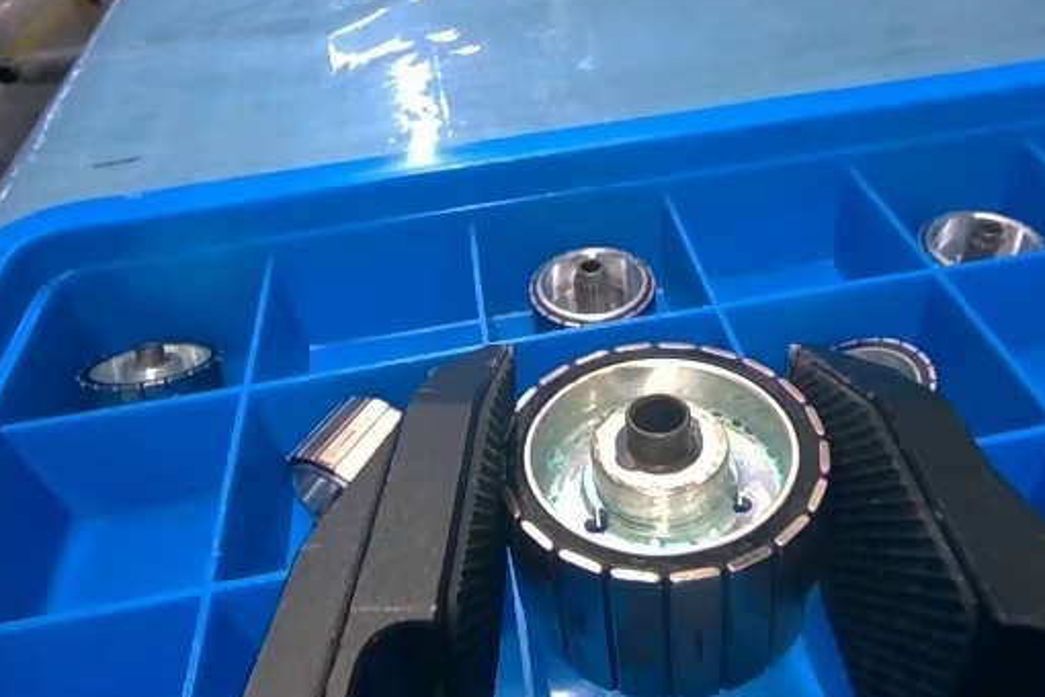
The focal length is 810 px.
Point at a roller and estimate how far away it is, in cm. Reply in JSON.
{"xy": [664, 472], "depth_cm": 7.7}
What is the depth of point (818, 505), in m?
0.07
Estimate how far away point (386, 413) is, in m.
0.18
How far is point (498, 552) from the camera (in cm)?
7.8
